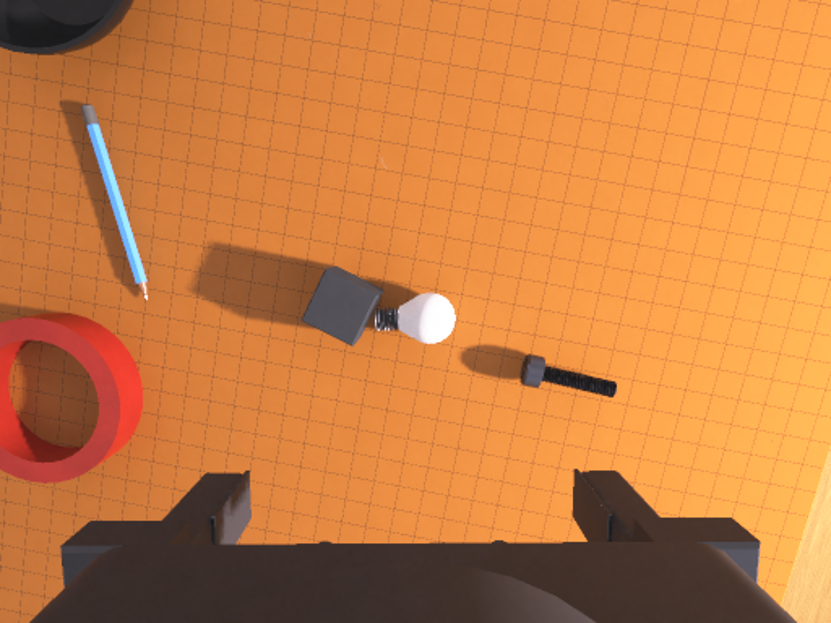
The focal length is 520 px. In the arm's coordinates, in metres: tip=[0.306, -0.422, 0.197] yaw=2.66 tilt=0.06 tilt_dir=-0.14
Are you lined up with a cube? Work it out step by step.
Cube: at (341, 305)
Spot straight below the gripper: (426, 363)
Error right in the image ≈ -0.045 m
Error up in the image ≈ 0.039 m
Image right, in the arm's axes = (cos(yaw), sin(yaw)) = (cos(2.66), sin(2.66)) = (-0.886, 0.463)
Image up, in the arm's axes = (-sin(yaw), cos(yaw)) = (-0.463, -0.886)
Move = error right × image right + error up × image up = -0.045 × (-0.886, 0.463) + 0.039 × (-0.463, -0.886) = (0.022, -0.055) m
Goal = tip + move = (0.306, -0.422) + (0.022, -0.055) = (0.328, -0.477) m
Length of the move = √(0.022² + (-0.055)²) = 0.059 m
Lined up (within 0.02 m)? 0.059 ≥ 0.02, so no
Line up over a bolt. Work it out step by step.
Bolt: at (562, 377)
Spot straight below the gripper: (426, 363)
Error right in the image ≈ 0.080 m
Error up in the image ≈ -0.004 m
Image right, in the arm's axes = (cos(yaw), sin(yaw)) = (cos(2.66), sin(2.66)) = (-0.886, 0.463)
Image up, in the arm's axes = (-sin(yaw), cos(yaw)) = (-0.463, -0.886)
Move = error right × image right + error up × image up = 0.080 × (-0.886, 0.463) + (-0.004) × (-0.463, -0.886) = (-0.069, 0.041) m
Goal = tip + move = (0.306, -0.422) + (-0.069, 0.041) = (0.237, -0.381) m
Length of the move = √((-0.069)² + 0.041²) = 0.080 m
Lined up before the move (within 0.02 m)? 0.080 ≥ 0.02, so no
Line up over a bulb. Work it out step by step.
Bulb: at (419, 318)
Spot straight below the gripper: (426, 363)
Error right in the image ≈ -0.003 m
Error up in the image ≈ 0.032 m
Image right, in the arm's axes = (cos(yaw), sin(yaw)) = (cos(2.66), sin(2.66)) = (-0.886, 0.463)
Image up, in the arm's axes = (-sin(yaw), cos(yaw)) = (-0.463, -0.886)
Move = error right × image right + error up × image up = -0.003 × (-0.886, 0.463) + 0.032 × (-0.463, -0.886) = (-0.012, -0.030) m
Goal = tip + move = (0.306, -0.422) + (-0.012, -0.030) = (0.294, -0.452) m
Length of the move = √((-0.012)² + (-0.030)²) = 0.032 m
Lined up before the move (within 0.02 m)? 0.032 ≥ 0.02, so no
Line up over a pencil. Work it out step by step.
Pencil: at (114, 197)
Spot straight below the gripper: (426, 363)
Error right in the image ≈ -0.186 m
Error up in the image ≈ 0.100 m
Image right, in the arm's axes = (cos(yaw), sin(yaw)) = (cos(2.66), sin(2.66)) = (-0.886, 0.463)
Image up, in the arm's axes = (-sin(yaw), cos(yaw)) = (-0.463, -0.886)
Move = error right × image right + error up × image up = -0.186 × (-0.886, 0.463) + 0.100 × (-0.463, -0.886) = (0.118, -0.175) m
Goal = tip + move = (0.306, -0.422) + (0.118, -0.175) = (0.424, -0.597) m
Length of the move = √(0.118² + (-0.175)²) = 0.211 m
Lined up before the move (within 0.02 m)? 0.211 ≥ 0.02, so no
